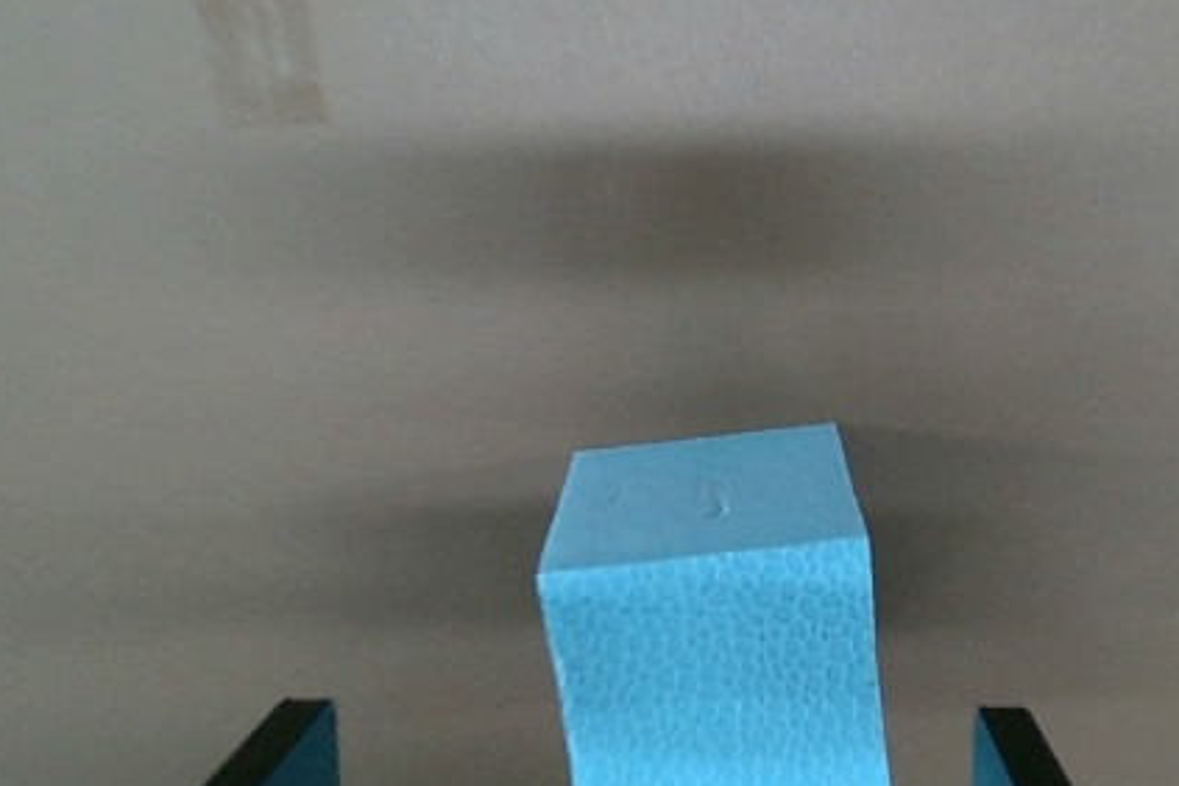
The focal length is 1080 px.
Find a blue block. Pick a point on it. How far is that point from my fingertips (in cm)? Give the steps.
Where the fingertips would meet: at (660, 727), depth ≈ 16.4 cm
Blue block: at (703, 569), depth ≈ 19.6 cm
Ahead = object depth - fingertip depth = 19.6 - 16.4 = 3.2 cm
Right of the fingertips ≈ 0.6 cm
Down from the fingertips ≈ -1.7 cm
Total distance = √(ahead² + right² + down²) = √(3.2² + 0.6² + (-1.7)²) = 3.7 cm
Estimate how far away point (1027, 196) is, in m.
0.241
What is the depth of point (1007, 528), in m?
0.260
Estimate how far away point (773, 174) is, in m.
0.239
